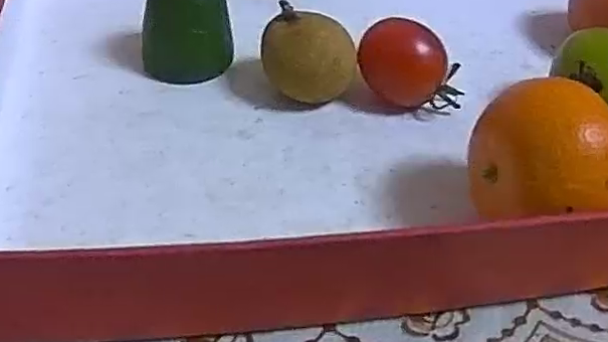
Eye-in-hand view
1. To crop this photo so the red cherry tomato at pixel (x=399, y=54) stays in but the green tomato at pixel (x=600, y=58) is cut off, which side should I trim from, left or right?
right
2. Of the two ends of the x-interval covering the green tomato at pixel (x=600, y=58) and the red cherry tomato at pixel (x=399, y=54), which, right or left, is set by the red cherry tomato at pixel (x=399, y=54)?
left
